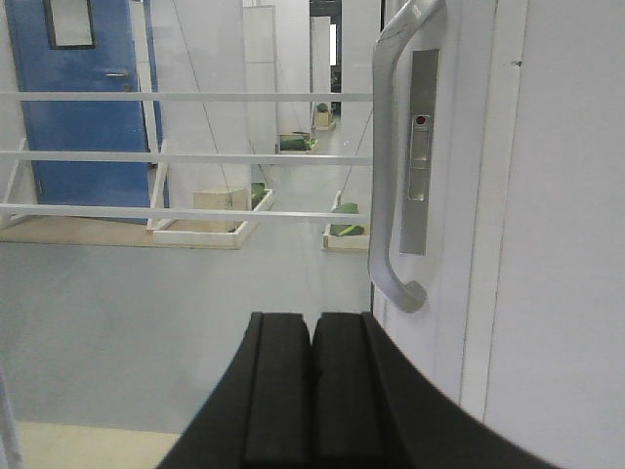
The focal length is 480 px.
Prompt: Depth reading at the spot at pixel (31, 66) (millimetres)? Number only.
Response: 577

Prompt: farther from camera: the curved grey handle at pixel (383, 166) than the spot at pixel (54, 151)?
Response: no

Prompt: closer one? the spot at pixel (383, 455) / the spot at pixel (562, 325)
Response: spot at pixel (383, 455)

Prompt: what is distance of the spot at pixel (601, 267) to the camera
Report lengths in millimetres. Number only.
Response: 515

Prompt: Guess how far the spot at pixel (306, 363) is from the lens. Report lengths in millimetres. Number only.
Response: 93

